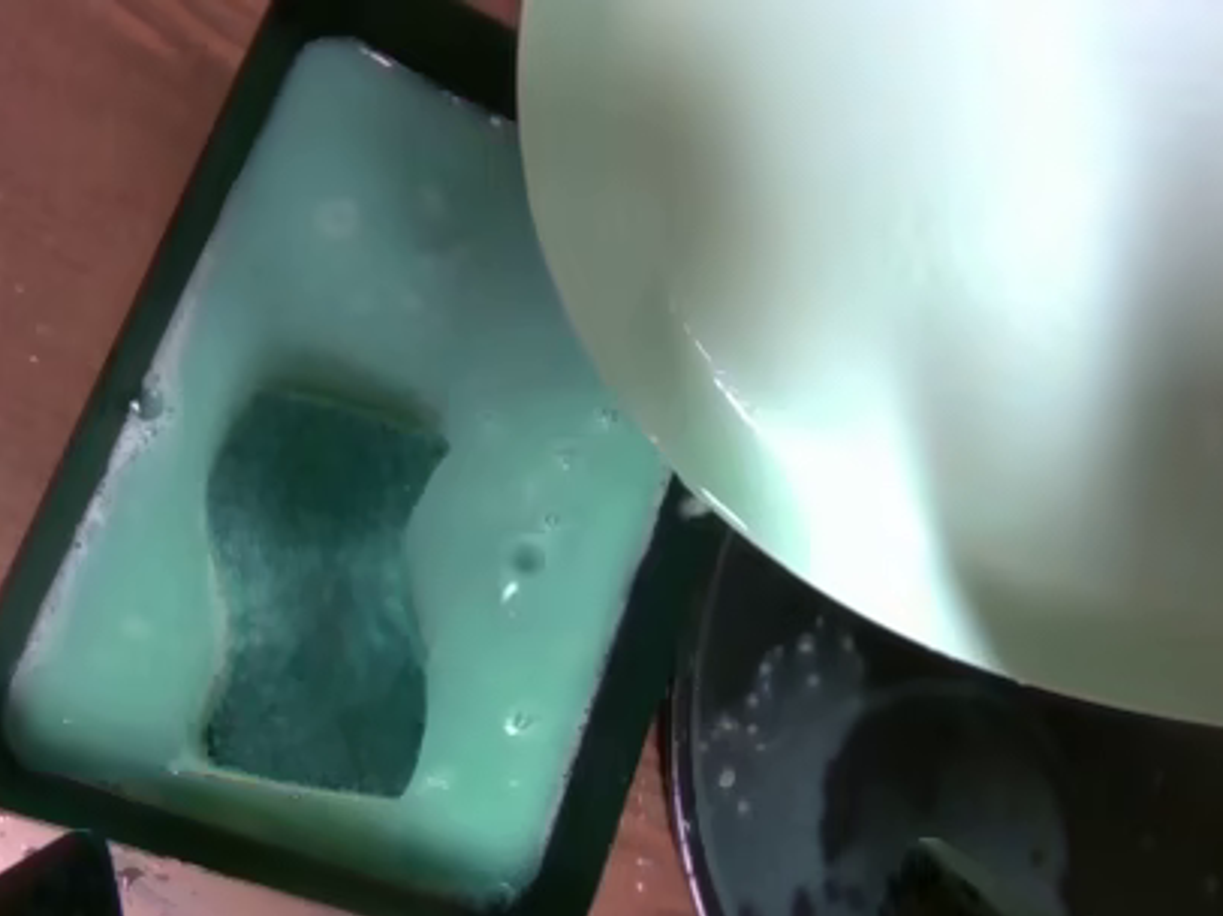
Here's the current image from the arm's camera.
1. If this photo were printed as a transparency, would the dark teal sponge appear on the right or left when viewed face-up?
left
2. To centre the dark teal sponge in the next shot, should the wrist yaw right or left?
left
